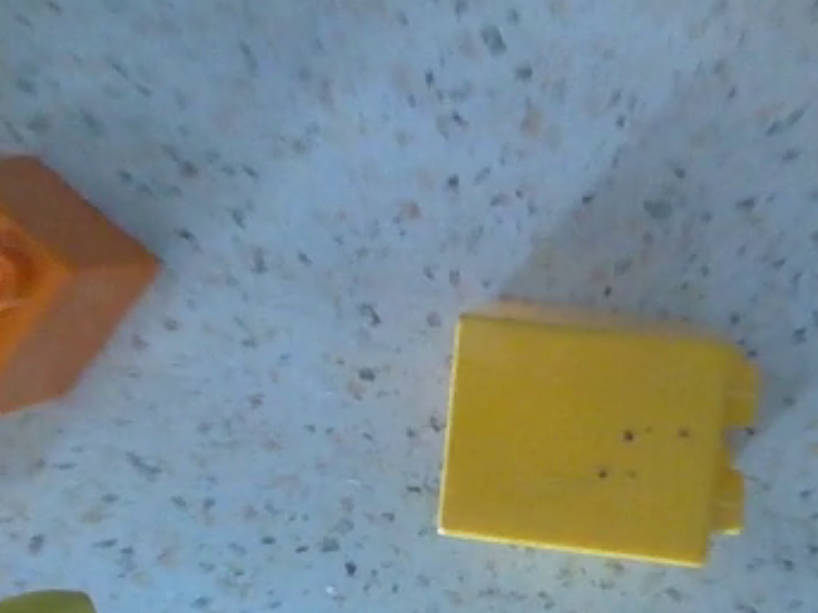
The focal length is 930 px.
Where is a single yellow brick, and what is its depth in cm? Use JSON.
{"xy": [595, 438], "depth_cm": 13.0}
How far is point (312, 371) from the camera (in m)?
0.17
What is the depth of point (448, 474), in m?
0.13
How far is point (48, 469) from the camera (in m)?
0.17
